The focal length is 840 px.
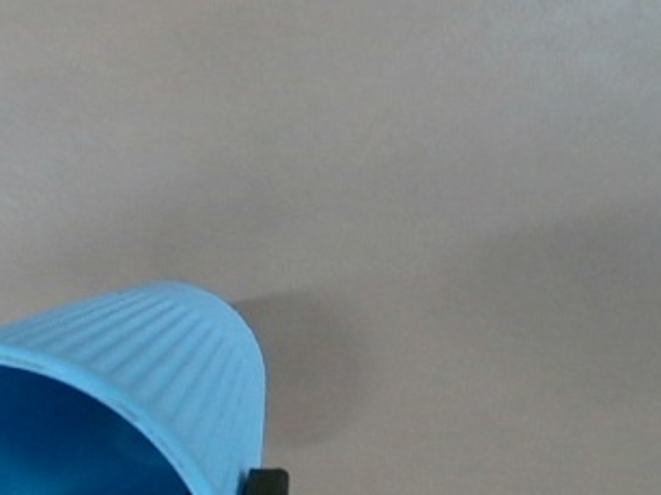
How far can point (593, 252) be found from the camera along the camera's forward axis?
0.45 metres

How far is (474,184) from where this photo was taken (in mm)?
450

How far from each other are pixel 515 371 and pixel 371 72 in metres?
0.18

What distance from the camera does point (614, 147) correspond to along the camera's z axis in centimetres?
44.3

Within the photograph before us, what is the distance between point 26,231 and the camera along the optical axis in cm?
46.9

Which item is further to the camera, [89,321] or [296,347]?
[296,347]

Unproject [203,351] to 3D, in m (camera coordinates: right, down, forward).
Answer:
(-0.037, 0.030, 0.241)

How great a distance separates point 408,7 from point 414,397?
0.694ft

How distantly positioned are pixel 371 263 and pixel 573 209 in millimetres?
111

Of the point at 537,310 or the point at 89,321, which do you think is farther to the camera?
the point at 537,310

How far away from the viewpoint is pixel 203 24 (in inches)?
17.72

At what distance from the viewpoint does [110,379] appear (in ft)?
0.46

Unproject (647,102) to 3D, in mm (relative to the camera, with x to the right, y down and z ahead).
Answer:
(166, -76, 440)

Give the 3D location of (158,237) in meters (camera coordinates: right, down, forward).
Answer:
(-0.097, -0.006, 0.465)

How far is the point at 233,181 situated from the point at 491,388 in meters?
0.18

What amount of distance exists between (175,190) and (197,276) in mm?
50

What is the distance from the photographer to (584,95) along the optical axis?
1.449 feet

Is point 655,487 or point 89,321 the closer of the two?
point 89,321

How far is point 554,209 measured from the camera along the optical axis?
449 mm

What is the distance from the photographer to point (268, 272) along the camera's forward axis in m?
0.46

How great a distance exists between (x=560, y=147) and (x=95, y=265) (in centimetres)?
26.4
